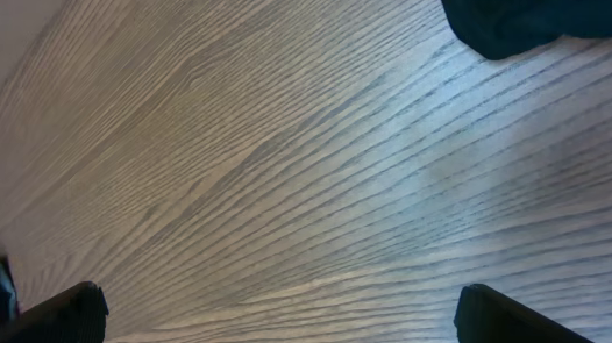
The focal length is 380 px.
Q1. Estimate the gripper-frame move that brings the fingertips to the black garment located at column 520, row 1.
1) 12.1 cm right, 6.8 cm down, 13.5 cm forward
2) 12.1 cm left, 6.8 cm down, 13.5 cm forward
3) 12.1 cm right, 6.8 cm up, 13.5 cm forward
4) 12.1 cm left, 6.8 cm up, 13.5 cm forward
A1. 3)

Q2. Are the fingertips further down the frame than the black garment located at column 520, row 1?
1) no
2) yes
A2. 2)

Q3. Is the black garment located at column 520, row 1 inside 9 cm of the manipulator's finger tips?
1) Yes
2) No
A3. 2)

